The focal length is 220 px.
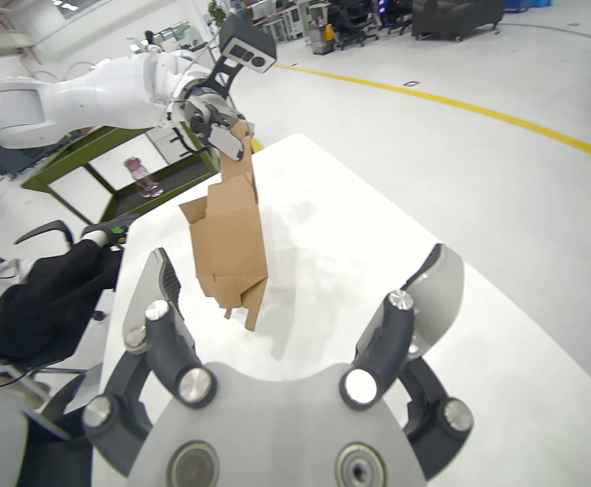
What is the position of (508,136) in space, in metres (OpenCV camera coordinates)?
(1.365, -0.604, 1.255)

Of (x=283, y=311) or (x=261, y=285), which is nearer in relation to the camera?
(x=261, y=285)

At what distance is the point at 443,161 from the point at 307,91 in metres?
1.870

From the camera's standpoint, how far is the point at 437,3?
7.071 ft

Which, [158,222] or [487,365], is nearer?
[487,365]

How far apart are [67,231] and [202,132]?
828mm

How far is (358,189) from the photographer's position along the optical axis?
0.443 m

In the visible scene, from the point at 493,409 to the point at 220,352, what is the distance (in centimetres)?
33.6

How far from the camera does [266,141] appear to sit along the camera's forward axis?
1.969 metres

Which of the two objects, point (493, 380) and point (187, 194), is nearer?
point (493, 380)

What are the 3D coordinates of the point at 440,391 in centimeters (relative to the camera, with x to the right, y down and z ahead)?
(5.3, 5.5, 7.1)

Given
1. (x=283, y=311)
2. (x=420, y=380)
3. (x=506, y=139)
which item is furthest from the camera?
(x=506, y=139)

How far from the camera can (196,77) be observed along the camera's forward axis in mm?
313

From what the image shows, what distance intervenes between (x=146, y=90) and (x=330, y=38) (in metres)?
3.444

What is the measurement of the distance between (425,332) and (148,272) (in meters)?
0.118

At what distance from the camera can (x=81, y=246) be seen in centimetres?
62.4

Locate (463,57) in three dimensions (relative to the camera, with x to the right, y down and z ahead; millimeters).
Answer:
(1850, -1859, 2124)

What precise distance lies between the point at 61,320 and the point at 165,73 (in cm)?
64.8

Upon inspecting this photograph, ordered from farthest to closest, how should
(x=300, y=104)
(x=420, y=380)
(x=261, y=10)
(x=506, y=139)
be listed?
(x=261, y=10) > (x=300, y=104) > (x=506, y=139) > (x=420, y=380)

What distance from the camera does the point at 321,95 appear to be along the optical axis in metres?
2.409

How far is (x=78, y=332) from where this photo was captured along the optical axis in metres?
0.593

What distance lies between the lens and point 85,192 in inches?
94.74

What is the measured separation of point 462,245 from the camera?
3.054ft
